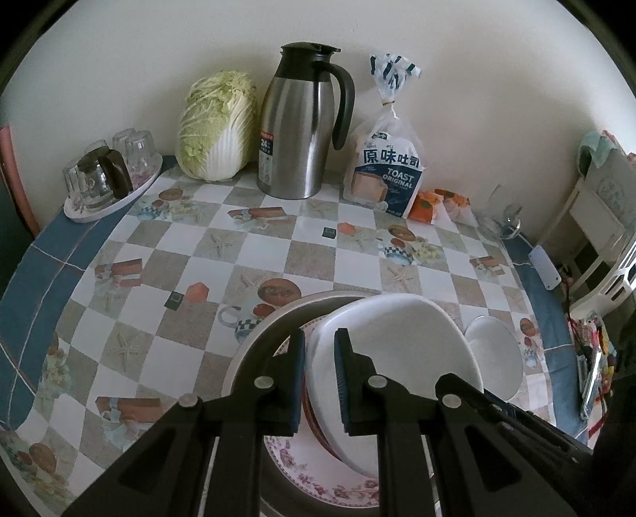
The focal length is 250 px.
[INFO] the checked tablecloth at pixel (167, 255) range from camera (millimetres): 304
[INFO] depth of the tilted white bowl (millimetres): 169
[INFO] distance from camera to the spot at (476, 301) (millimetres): 342
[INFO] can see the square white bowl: no
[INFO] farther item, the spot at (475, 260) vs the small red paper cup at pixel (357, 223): no small red paper cup in view
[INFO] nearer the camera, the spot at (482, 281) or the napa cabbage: napa cabbage
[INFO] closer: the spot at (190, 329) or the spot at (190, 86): spot at (190, 329)
